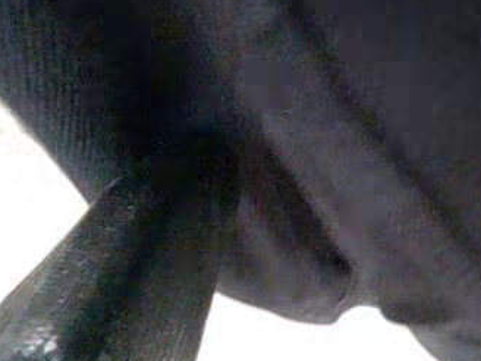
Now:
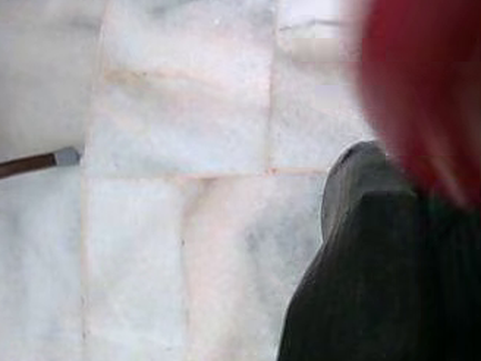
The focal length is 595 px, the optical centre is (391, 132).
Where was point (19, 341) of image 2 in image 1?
out of view
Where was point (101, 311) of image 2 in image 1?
out of view
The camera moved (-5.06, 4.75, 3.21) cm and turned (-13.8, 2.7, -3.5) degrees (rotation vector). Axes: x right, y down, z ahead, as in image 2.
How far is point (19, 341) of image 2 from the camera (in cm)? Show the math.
Match in image 1: out of view, so can't triangulate
Estimated depth ≈ 77.6 cm
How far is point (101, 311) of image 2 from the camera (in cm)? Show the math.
Match in image 1: out of view, so can't triangulate
Estimated depth ≈ 76.2 cm
